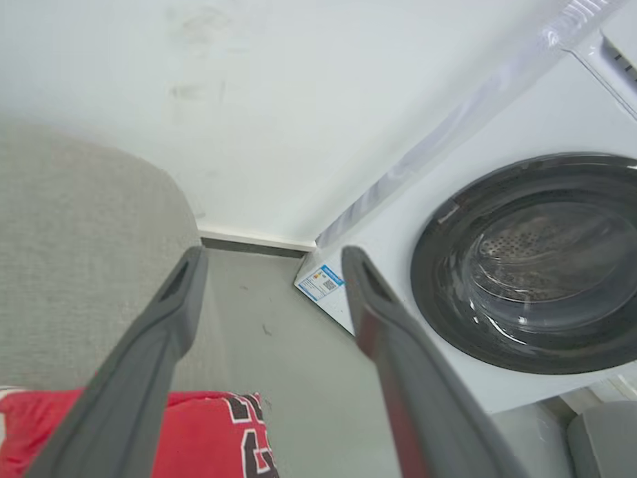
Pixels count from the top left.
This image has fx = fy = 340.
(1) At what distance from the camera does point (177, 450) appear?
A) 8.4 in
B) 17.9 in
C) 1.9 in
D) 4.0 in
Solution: A
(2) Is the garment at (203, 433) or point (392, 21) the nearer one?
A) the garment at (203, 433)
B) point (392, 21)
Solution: A
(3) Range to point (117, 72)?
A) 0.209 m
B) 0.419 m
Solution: B
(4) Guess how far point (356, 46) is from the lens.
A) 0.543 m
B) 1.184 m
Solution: A
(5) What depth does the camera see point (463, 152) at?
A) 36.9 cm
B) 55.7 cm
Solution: B
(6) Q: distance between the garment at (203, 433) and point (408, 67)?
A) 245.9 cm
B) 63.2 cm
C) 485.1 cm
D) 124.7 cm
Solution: B
